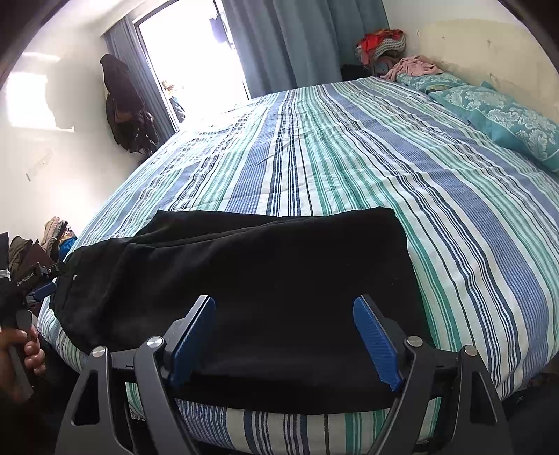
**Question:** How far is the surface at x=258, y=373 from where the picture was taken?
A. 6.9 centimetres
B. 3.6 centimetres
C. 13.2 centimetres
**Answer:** C.

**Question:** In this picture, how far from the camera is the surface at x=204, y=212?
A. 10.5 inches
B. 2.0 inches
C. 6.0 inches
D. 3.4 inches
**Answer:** A.

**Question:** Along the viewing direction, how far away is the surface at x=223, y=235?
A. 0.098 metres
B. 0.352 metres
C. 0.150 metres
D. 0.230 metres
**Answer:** D.

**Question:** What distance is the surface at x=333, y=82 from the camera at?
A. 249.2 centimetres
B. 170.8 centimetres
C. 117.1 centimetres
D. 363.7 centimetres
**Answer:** B.

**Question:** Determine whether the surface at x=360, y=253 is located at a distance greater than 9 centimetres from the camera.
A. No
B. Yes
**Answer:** B.

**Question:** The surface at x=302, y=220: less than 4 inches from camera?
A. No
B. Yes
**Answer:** A.

